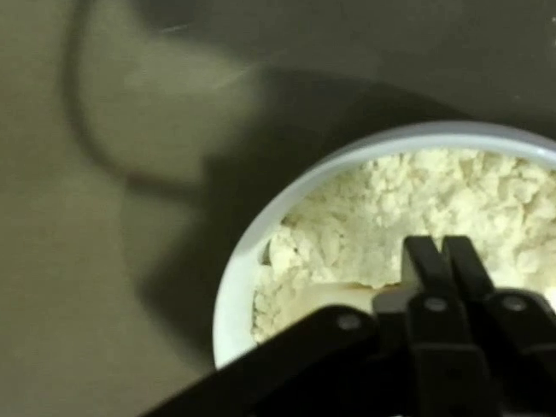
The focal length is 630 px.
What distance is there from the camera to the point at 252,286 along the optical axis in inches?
8.34

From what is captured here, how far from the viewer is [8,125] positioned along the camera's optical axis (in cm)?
29.1

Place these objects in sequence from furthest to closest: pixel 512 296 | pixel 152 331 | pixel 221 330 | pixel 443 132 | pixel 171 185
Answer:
pixel 152 331
pixel 171 185
pixel 221 330
pixel 443 132
pixel 512 296

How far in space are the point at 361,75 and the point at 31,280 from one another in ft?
0.635

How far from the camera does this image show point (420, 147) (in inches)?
7.18

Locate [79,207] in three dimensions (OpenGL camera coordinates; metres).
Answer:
(-0.091, 0.000, -0.298)

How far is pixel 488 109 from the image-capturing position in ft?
0.770

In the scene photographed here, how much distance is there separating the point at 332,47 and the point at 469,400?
0.177 m

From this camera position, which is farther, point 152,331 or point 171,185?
point 152,331

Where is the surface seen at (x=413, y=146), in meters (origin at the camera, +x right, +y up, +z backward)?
(0.040, 0.018, -0.183)

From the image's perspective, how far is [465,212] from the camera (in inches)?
7.54

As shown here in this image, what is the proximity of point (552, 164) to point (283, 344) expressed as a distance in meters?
0.104

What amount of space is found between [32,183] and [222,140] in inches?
3.79

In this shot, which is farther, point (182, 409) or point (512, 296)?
point (512, 296)

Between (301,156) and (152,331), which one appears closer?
(301,156)

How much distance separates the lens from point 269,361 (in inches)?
4.26

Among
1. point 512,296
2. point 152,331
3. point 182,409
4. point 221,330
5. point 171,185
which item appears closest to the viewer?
point 182,409

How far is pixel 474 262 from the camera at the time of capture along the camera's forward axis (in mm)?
147

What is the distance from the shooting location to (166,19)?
25.5 centimetres

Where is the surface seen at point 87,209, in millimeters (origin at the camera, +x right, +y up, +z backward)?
(-87, -1, -297)

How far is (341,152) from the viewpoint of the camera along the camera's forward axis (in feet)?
0.631

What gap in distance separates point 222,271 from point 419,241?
145mm

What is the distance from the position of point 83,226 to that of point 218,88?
9.7 cm
